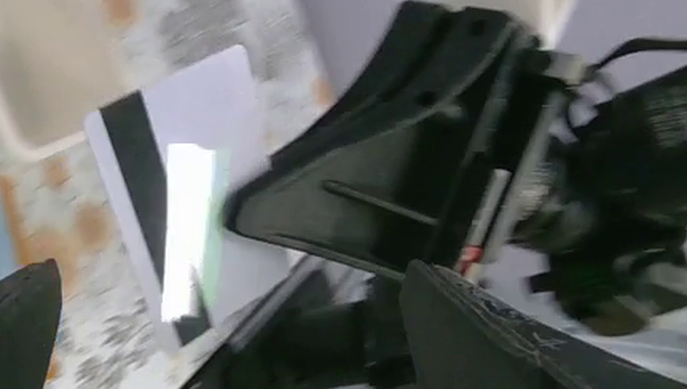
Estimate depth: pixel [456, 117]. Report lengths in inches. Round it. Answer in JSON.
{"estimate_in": 10}
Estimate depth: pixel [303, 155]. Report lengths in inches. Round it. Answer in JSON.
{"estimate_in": 9}
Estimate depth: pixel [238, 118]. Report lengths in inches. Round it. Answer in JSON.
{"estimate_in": 8}
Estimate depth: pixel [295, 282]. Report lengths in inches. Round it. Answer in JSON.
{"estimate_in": 23}
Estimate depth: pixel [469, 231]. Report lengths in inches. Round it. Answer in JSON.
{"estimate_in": 10}
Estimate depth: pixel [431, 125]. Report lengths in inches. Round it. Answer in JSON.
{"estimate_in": 10}
